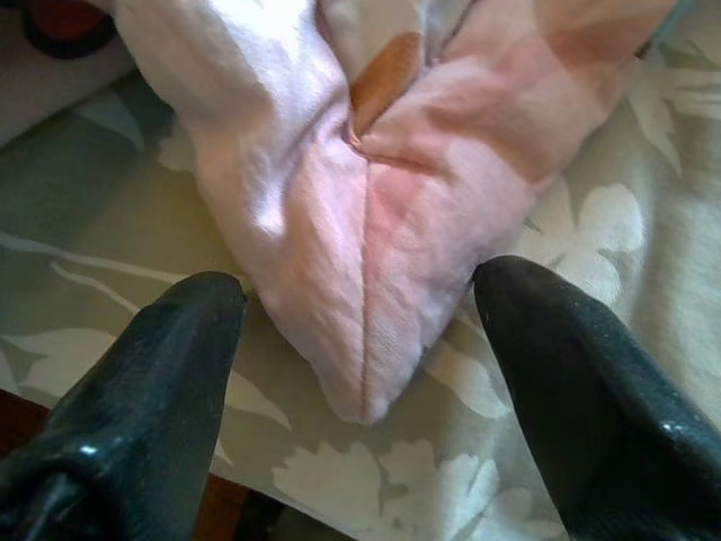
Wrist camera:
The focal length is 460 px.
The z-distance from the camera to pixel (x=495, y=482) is 126mm.
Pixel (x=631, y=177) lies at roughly 122mm from the camera.
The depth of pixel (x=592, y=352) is 62mm.
